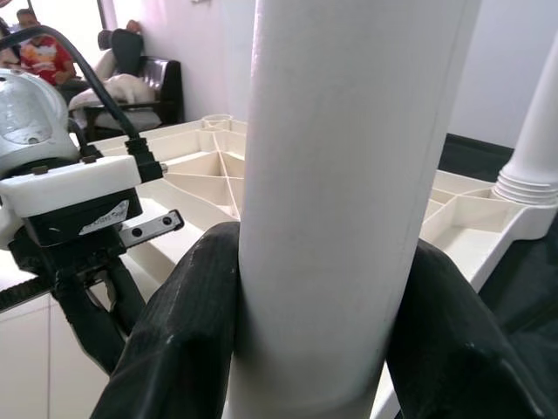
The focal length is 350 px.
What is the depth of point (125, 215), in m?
0.166
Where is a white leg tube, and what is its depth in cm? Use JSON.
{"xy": [355, 80], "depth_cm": 5.3}
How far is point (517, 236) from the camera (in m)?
0.324
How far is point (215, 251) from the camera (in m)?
0.070
